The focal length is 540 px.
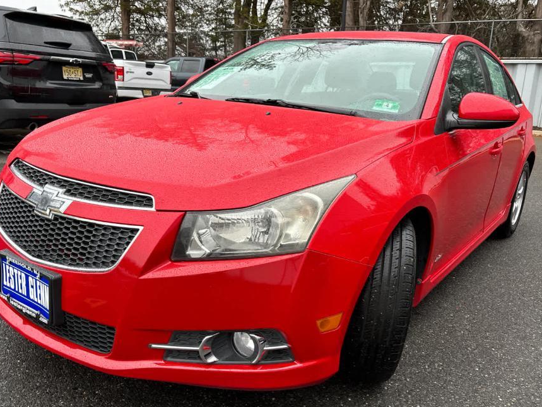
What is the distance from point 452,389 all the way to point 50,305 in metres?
1.61

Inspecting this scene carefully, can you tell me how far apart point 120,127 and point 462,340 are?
6.27 feet

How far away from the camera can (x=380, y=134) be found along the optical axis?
219 centimetres

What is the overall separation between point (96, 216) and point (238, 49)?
20.1 metres

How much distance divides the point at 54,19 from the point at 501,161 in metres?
5.33

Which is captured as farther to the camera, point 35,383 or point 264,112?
point 264,112

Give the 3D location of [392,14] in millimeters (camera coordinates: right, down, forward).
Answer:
(5173, -8022, 23265)

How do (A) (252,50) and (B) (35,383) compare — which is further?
(A) (252,50)

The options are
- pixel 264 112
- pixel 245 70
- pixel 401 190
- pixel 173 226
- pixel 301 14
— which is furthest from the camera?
pixel 301 14

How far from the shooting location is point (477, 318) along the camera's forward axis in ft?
9.56

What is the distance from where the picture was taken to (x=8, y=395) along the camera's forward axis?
6.50 feet

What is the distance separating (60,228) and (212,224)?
538 mm

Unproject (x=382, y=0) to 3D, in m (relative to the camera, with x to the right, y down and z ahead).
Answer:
(4.79, -8.75, 23.63)

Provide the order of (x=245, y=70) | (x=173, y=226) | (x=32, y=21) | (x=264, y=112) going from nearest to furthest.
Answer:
(x=173, y=226) → (x=264, y=112) → (x=245, y=70) → (x=32, y=21)

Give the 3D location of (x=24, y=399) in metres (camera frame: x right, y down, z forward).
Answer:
(-0.92, 0.73, 1.96)

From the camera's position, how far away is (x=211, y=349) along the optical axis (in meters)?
1.73

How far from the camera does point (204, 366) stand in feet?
5.67

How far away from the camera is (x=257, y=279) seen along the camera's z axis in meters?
1.64

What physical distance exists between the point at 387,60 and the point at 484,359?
157cm

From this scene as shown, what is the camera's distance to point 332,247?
174cm

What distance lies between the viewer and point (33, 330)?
1.94 metres

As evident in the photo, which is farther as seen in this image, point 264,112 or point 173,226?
point 264,112

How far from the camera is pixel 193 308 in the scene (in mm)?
1658
